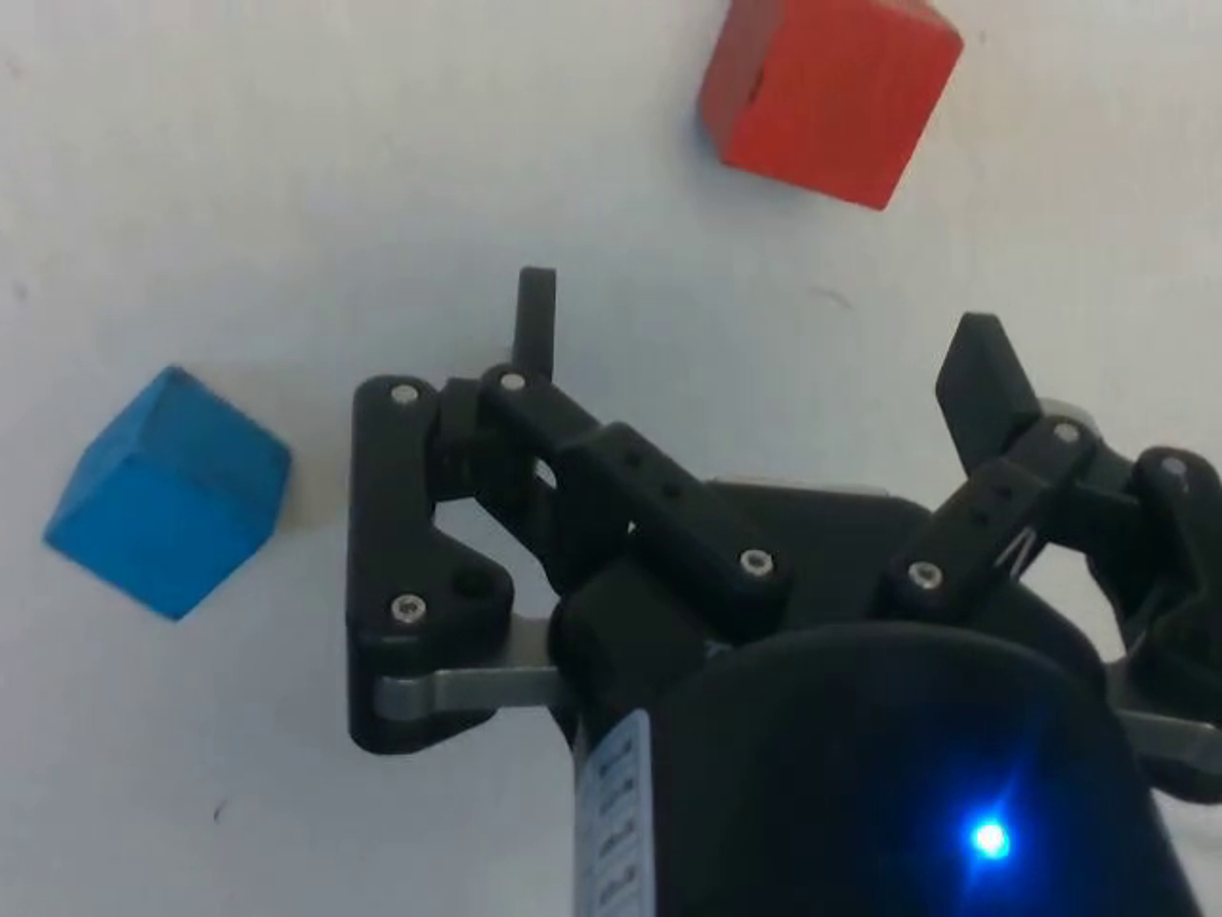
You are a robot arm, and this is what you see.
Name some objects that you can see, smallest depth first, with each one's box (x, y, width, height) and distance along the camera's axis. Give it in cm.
red cube: [701, 0, 261, 208]; 30.0 cm
blue cube: [46, 367, 244, 252]; 35.2 cm

